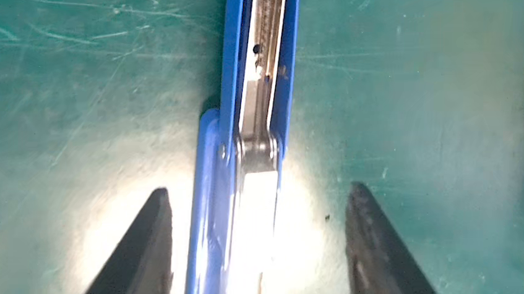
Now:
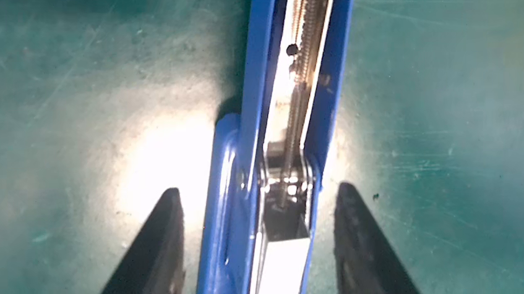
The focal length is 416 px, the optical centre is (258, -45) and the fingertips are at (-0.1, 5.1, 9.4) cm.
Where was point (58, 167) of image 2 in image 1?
[68, 207]
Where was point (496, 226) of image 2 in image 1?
[429, 239]
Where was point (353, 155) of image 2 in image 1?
[306, 182]
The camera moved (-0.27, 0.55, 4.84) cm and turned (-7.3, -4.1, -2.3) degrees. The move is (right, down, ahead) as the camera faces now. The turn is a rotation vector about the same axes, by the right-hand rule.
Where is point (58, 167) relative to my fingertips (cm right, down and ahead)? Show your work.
Same point in image 1: (68, 207)
Lens distortion: small
Without the rotation = (68, 207) rotated by (7.3, 4.1, 2.3) degrees = (105, 127)
Parallax in x = 105 − 58 = 47 px
Pixels from centre = 105 − 258 = -153 px
Depth = (focal length × move right − pixels from centre × move ahead) ÷ parallax = (416 × (-0.27) − (-153) × 4.84) ÷ 47 = (-112.32 − (-740.52)) ÷ 47 = 628.2 ÷ 47 = 13.4 cm
Right of the camera ≈ -6.4 cm
Down from the camera ≈ 6.4 cm
Offset = (right, down, depth) − fingertips = (-6.4, 6.4, 13.4) − (-0.1, 5.1, 9.4) = (-6.3, 1.3, 4.0) cm
Between the fingers? no
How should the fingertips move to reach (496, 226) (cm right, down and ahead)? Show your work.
Same point in image 1: (429, 239)
Lens distortion: small
Without the rotation = (429, 239) rotated by (7.3, 4.1, 2.3) degrees = (440, 181)
Parallax in x = 440 − 496 = -56 px
Pixels from centre = 440 − 258 = 182 px
Depth = (focal length × move right − pixels from centre × move ahead) ÷ parallax = (416 × (-0.27) − 182 × 4.84) ÷ (-56) = (-112.32 − 880.88) ÷ (-56) = -993.2 ÷ (-56) = 17.7 cm
Right of the camera ≈ 10.2 cm
Down from the camera ≈ 10.8 cm
Offset = (right, down, depth) − fingertips = (10.2, 10.8, 17.7) − (-0.1, 5.1, 9.4) = (10.3, 5.7, 8.3) cm
Between the fingers? no
